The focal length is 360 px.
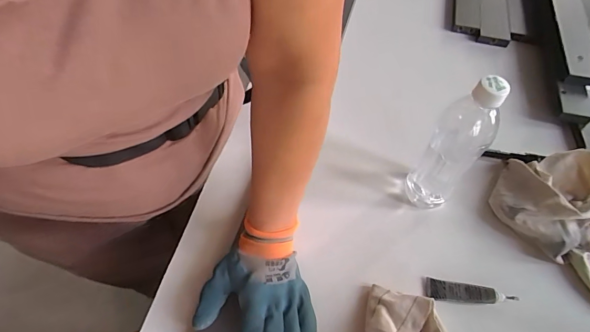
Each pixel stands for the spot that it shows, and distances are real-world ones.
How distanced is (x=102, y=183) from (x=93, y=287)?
3.760 ft

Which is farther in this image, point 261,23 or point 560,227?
point 560,227

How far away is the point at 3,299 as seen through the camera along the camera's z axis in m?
1.242

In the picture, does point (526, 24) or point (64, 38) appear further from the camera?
point (526, 24)

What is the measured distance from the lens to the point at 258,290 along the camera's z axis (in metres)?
0.411

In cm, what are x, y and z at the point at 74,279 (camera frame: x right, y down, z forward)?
(-78.7, 40.8, 130.8)

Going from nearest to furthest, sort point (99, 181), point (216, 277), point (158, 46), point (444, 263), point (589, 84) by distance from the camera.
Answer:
1. point (158, 46)
2. point (99, 181)
3. point (216, 277)
4. point (444, 263)
5. point (589, 84)

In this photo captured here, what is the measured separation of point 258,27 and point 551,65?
68.5 cm

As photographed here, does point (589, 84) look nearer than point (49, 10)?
No

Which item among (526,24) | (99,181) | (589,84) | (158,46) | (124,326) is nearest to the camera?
(158,46)

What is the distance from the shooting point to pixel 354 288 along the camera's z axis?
479 millimetres

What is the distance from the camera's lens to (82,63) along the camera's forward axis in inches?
7.81

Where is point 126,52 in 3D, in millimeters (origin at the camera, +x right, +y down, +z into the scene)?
(-94, -63, 208)

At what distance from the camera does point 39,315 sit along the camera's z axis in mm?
1235

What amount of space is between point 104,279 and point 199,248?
29.4 centimetres

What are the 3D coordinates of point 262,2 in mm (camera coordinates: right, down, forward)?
(-21, -108, 245)

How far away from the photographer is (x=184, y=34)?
0.216 m

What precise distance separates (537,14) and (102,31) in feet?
3.027

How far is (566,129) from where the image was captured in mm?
633

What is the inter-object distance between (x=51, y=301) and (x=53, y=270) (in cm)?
10.8

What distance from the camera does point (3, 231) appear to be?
485mm

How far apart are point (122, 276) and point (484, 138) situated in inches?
25.21

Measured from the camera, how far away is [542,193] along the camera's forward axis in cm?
49.7
